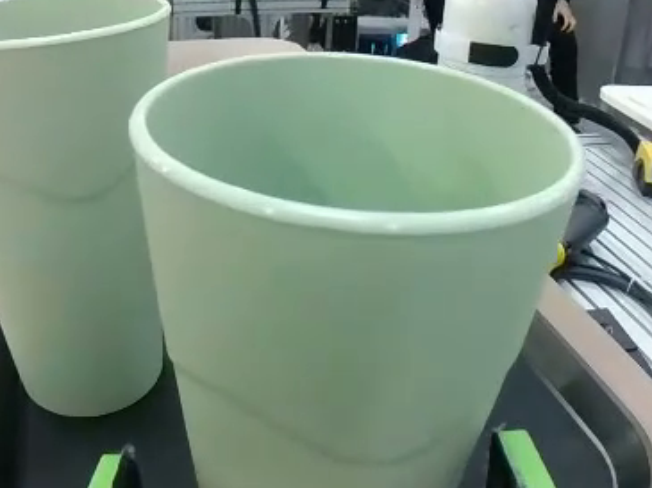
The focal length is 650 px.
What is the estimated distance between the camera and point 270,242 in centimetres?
8.9

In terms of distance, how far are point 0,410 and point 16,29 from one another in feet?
0.480

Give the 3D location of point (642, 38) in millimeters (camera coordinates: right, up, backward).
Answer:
(1490, 967, -2706)

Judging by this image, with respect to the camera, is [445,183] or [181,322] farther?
[445,183]

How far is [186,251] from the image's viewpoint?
10.0cm

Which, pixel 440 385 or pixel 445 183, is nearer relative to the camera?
pixel 440 385

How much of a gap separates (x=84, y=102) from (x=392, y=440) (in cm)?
12.8

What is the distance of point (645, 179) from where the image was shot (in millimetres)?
817

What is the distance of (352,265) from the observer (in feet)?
0.289

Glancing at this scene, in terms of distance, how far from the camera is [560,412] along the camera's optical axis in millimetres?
264

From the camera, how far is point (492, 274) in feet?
0.311

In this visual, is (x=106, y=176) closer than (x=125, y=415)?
Yes

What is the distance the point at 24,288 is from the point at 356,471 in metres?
0.142

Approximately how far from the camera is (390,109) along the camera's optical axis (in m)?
0.152

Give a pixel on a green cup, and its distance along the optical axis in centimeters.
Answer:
(356, 344), 9.6 centimeters

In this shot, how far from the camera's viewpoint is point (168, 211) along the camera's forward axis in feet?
0.325

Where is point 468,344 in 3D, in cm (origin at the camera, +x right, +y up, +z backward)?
(2.3, -1.6, -10.2)

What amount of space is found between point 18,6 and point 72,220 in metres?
0.095
